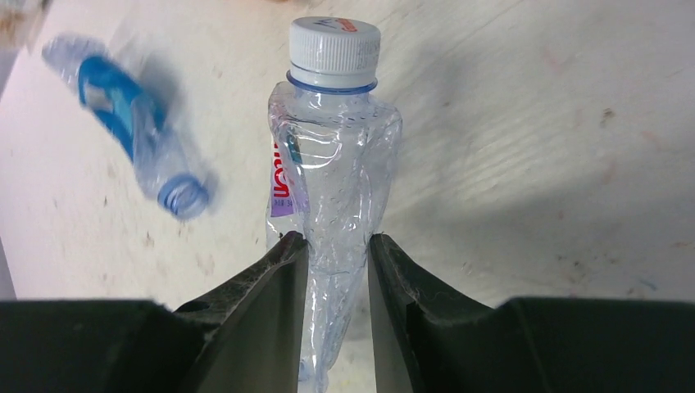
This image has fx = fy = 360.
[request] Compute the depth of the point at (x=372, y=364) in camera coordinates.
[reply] 20.9 cm
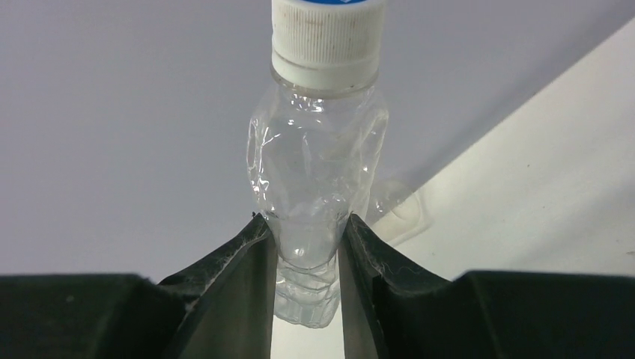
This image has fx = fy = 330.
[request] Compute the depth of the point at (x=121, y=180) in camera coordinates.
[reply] 40.7 cm
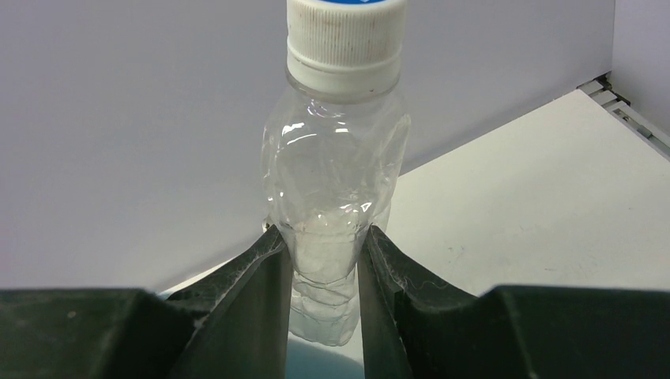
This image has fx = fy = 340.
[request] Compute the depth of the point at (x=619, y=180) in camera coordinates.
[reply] 42.1 cm
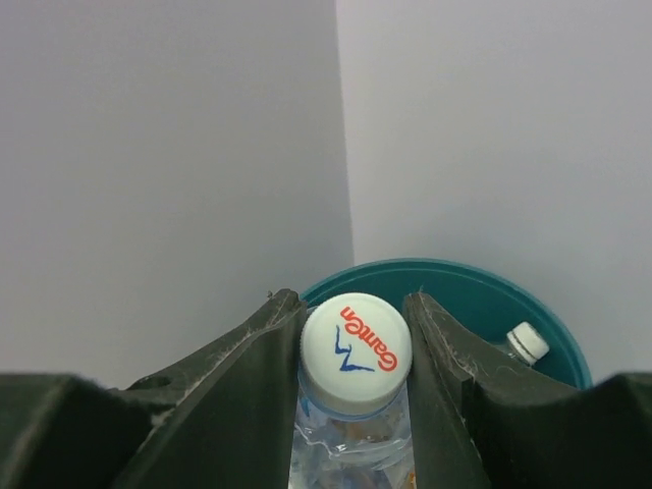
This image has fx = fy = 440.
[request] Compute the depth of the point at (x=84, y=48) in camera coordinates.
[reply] 26.4 cm
